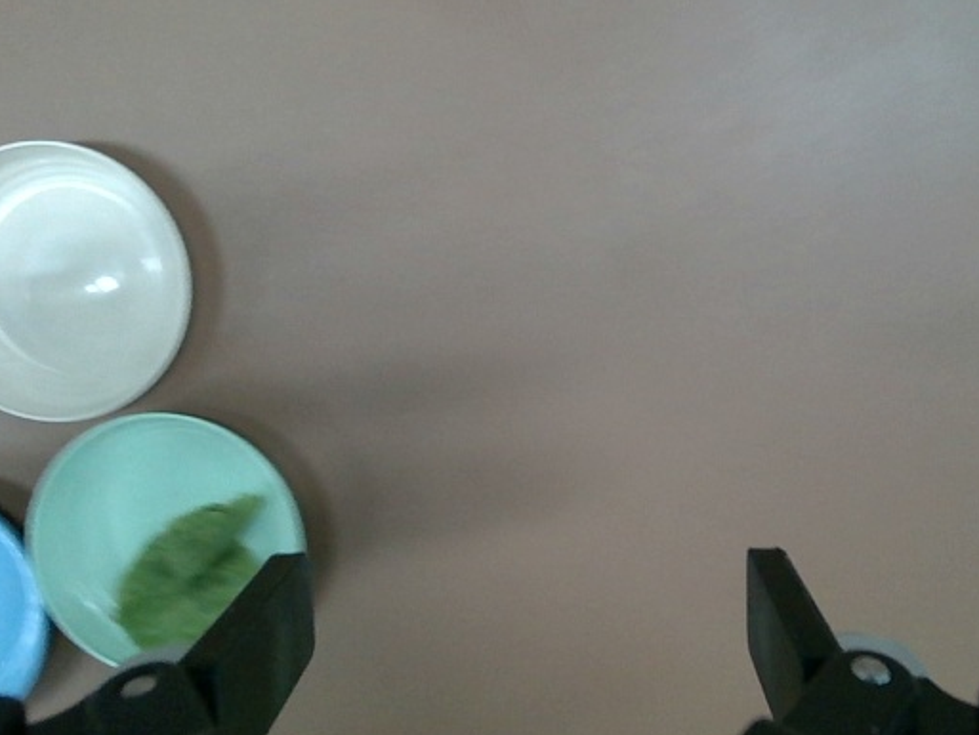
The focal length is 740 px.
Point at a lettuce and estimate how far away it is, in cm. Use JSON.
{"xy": [184, 569], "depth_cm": 51.6}
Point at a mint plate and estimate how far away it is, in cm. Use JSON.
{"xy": [88, 489], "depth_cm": 52.4}
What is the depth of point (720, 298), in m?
0.53
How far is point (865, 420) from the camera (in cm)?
53.1
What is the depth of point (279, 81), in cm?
51.9
